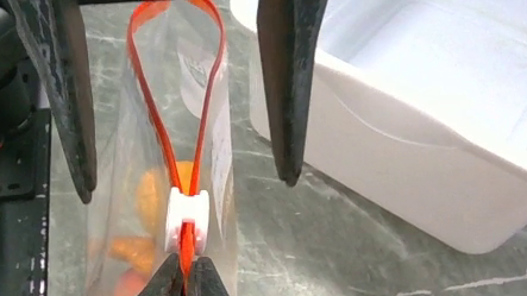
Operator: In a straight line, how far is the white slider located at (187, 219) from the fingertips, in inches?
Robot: 0.7
